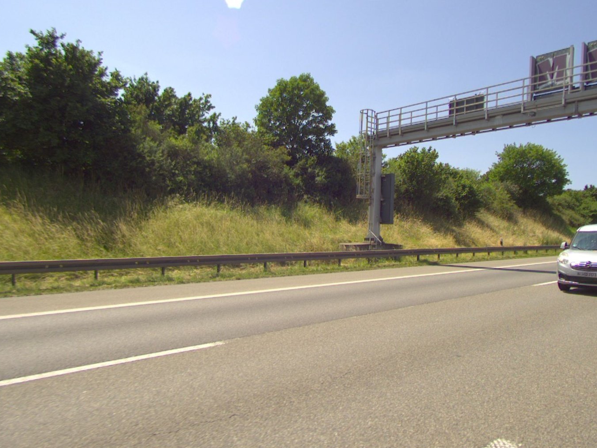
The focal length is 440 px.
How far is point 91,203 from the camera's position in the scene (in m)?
18.5

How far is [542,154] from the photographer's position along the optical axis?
175ft

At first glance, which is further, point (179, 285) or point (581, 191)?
point (581, 191)

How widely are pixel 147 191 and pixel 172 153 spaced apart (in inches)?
169

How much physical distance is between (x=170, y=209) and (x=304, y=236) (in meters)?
6.88

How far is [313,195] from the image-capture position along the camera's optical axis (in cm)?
2833

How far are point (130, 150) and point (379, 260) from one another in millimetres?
13485

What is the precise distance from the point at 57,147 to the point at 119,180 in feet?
9.38

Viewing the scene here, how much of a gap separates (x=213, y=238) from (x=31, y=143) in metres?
8.72

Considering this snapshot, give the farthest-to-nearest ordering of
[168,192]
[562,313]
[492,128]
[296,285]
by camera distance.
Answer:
[168,192] > [492,128] > [296,285] > [562,313]

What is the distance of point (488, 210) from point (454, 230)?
11.3 metres

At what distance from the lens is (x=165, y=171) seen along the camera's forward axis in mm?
22543

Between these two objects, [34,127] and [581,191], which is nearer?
[34,127]

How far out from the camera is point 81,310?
8.10 metres

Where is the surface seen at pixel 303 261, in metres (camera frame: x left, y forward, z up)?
(-0.20, 17.38, -1.42)

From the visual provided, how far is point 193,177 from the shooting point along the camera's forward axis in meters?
22.8

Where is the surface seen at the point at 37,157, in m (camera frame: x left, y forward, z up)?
(12.43, 20.43, 3.03)

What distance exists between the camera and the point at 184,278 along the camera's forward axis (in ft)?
42.4

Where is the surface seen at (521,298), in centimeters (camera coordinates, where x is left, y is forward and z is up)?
(-511, 1021, -165)

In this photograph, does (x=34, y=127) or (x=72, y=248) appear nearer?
(x=72, y=248)

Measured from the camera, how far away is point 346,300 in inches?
380

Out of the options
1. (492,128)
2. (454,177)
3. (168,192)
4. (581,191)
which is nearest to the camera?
(492,128)

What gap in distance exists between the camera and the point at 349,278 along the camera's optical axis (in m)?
14.4
